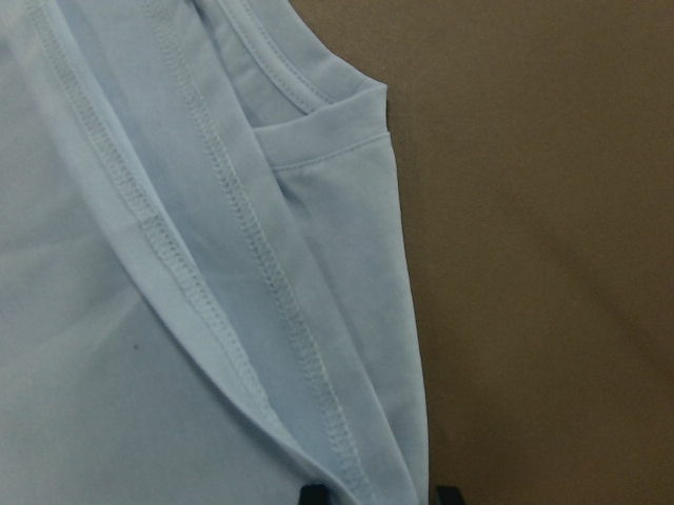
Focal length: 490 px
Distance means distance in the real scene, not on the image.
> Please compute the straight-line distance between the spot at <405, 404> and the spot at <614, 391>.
Around 7 cm
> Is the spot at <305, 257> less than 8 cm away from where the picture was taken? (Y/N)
N
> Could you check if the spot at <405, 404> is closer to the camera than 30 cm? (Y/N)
Y
